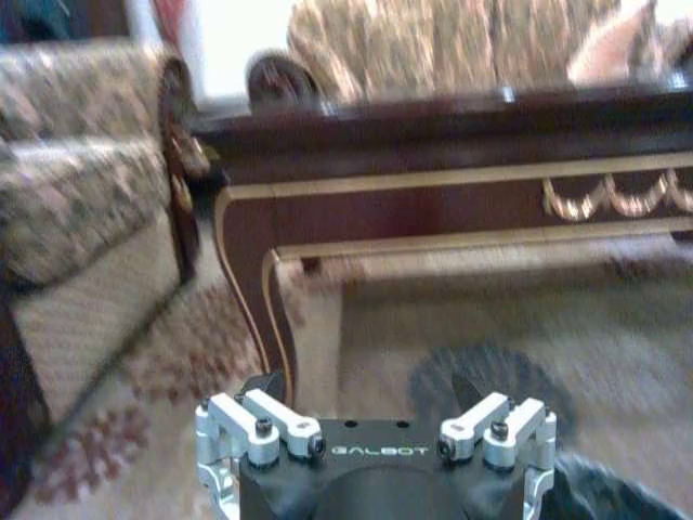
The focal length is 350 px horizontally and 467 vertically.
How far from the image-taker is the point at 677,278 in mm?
1176

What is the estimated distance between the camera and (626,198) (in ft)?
2.067

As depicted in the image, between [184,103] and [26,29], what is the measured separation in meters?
1.611

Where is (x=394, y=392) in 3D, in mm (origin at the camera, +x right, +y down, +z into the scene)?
(104, 233, 846)

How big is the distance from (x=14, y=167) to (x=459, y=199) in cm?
87.6

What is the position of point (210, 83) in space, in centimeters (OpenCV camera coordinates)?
(-99.4, -95.1, 247.4)

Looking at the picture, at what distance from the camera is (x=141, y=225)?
1035mm

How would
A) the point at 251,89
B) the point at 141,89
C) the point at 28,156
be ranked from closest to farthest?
the point at 28,156 < the point at 141,89 < the point at 251,89

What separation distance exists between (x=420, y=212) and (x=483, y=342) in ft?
1.550

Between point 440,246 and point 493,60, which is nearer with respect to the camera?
point 440,246

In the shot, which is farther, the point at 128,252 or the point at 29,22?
the point at 29,22

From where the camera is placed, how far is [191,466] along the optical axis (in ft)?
2.321

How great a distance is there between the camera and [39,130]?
1135 millimetres

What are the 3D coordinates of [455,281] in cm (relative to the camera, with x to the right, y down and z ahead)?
(37.8, 4.8, 127.9)

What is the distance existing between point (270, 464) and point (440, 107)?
1.789ft

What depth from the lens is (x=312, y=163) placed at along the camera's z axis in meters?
0.626

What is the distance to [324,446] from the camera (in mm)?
122

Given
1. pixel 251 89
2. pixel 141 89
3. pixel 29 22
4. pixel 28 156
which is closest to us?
pixel 28 156

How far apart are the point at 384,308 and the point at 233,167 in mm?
670

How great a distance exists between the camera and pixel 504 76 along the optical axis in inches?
84.44

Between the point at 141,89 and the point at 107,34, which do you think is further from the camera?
the point at 107,34

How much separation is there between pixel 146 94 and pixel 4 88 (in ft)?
1.487

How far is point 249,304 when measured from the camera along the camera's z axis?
0.699 meters
